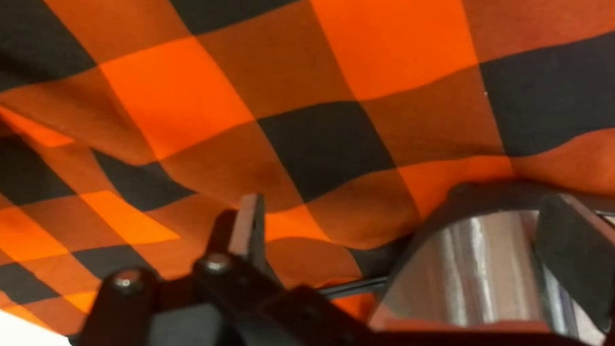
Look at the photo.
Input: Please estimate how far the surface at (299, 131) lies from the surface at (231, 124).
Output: around 0.024 m
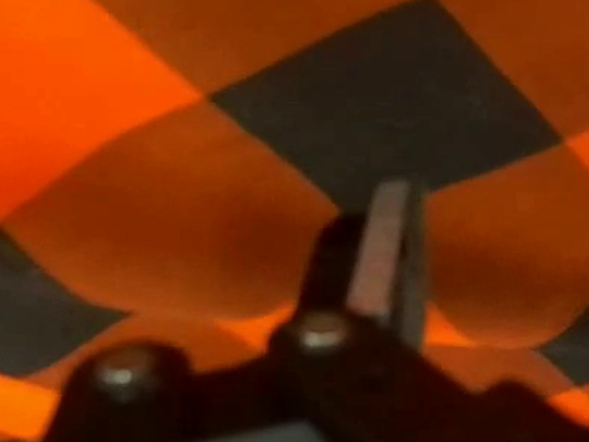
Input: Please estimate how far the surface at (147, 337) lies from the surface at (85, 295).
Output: around 0.018 m
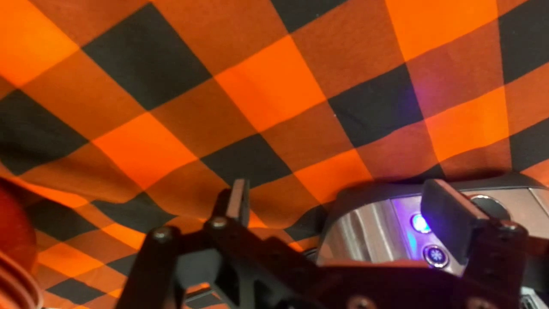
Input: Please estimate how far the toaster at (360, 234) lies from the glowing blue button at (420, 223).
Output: around 0.032 m
